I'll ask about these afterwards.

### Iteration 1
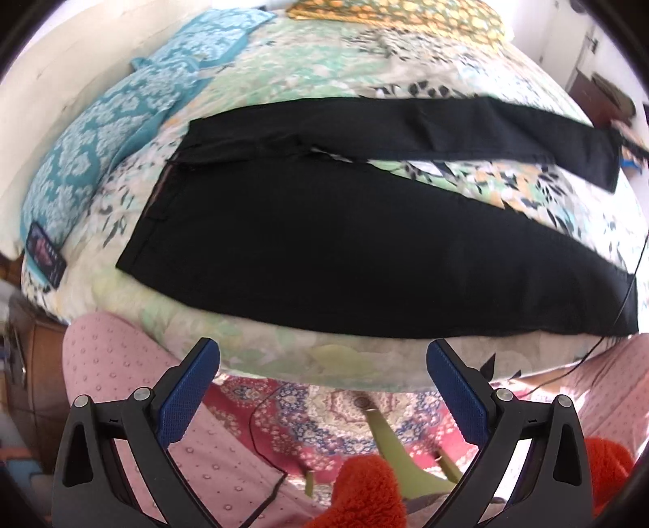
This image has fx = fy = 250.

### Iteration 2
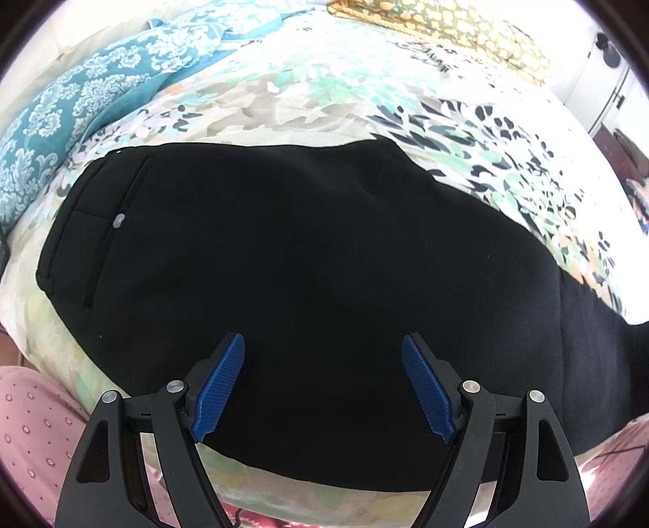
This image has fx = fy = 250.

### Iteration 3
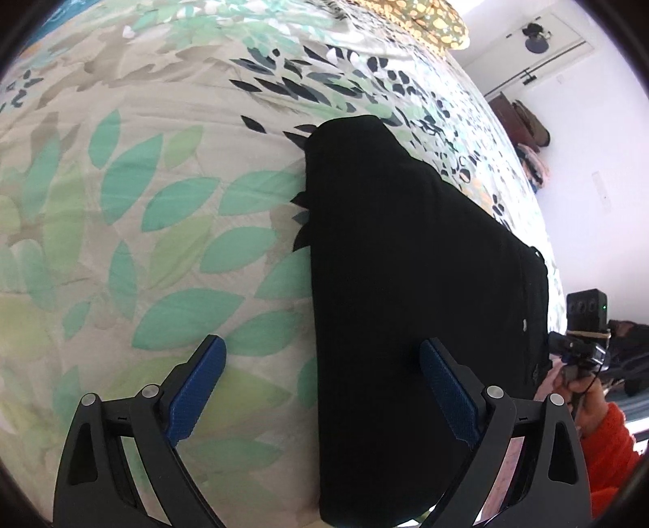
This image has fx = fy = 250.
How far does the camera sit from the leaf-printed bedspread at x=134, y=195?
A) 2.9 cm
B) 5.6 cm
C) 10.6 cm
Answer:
C) 10.6 cm
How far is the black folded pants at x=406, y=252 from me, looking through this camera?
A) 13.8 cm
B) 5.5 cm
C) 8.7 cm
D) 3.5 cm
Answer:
A) 13.8 cm
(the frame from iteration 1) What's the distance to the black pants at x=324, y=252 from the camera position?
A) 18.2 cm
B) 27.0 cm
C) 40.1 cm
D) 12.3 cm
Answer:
B) 27.0 cm
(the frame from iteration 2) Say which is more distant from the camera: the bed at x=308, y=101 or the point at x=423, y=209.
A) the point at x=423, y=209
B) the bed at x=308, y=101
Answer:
B) the bed at x=308, y=101
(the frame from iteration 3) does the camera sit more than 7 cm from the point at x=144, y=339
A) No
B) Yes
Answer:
B) Yes
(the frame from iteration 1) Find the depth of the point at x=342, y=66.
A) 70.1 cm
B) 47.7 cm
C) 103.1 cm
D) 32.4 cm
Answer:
B) 47.7 cm
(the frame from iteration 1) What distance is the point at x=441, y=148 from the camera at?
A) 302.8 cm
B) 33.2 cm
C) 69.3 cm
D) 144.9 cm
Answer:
B) 33.2 cm
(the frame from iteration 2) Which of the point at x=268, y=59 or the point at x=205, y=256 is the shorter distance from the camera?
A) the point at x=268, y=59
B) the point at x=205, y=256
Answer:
B) the point at x=205, y=256
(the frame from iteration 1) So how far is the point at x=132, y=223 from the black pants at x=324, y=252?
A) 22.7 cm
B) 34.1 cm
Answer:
B) 34.1 cm
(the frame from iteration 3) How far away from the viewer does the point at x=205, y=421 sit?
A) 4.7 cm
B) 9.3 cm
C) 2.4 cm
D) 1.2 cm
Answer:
B) 9.3 cm
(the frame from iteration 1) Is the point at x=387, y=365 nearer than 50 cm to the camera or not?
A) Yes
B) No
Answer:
A) Yes
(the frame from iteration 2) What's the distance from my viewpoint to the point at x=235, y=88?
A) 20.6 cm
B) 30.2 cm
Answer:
B) 30.2 cm
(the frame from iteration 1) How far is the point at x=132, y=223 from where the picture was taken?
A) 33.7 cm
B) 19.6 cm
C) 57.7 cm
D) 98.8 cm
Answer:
A) 33.7 cm
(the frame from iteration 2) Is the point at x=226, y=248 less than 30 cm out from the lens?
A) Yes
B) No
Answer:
A) Yes
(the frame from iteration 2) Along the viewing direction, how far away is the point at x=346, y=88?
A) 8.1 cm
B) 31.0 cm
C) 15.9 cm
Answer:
B) 31.0 cm
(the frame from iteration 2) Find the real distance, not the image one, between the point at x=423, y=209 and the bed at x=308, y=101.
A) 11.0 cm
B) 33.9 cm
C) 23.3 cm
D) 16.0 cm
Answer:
C) 23.3 cm
